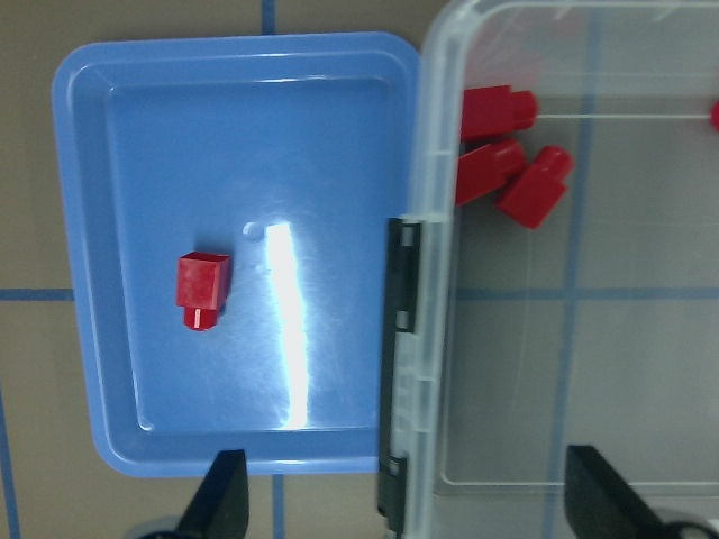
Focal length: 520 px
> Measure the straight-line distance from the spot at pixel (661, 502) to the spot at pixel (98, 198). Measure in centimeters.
50.5 cm
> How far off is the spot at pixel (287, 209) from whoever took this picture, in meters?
0.391 m
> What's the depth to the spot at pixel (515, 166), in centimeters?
35.1 cm
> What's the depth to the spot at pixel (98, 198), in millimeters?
376 mm
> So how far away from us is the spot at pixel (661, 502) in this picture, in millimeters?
431 mm
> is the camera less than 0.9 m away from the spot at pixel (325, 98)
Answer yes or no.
yes
